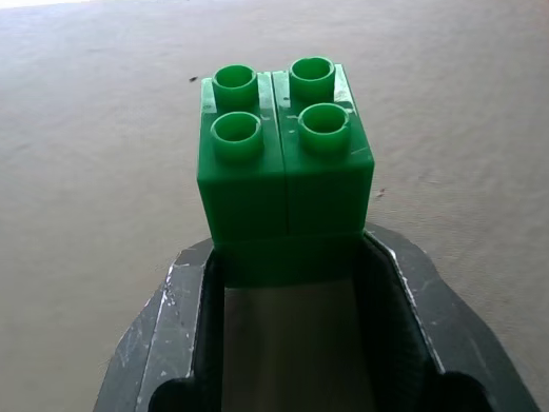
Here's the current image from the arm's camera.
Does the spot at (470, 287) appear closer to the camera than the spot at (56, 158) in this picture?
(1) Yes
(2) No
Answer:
1
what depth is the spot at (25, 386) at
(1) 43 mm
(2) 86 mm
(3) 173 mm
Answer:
2
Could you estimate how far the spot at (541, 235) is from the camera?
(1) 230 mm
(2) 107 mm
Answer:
2
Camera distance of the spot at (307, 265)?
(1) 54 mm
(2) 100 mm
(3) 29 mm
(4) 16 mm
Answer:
2
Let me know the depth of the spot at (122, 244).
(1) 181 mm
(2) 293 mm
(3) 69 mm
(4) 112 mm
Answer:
4
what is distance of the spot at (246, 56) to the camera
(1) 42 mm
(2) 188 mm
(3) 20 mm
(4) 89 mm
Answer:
2
